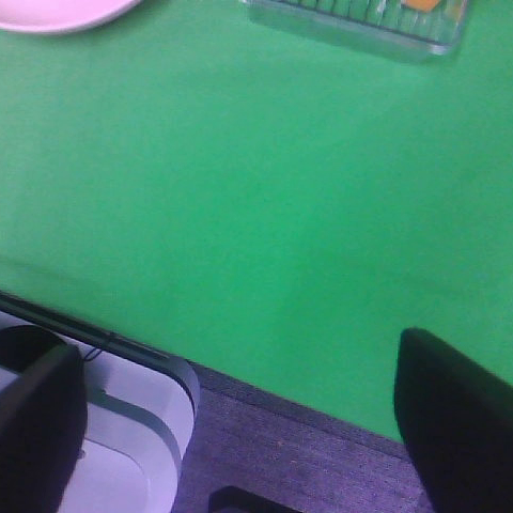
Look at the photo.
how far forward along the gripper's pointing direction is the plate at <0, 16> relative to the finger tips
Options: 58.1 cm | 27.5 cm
27.5 cm
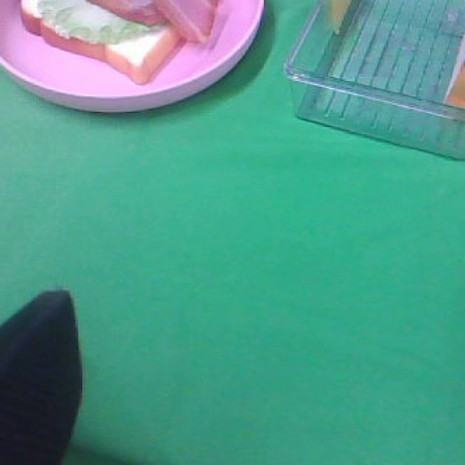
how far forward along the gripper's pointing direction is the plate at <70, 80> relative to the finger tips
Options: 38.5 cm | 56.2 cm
38.5 cm
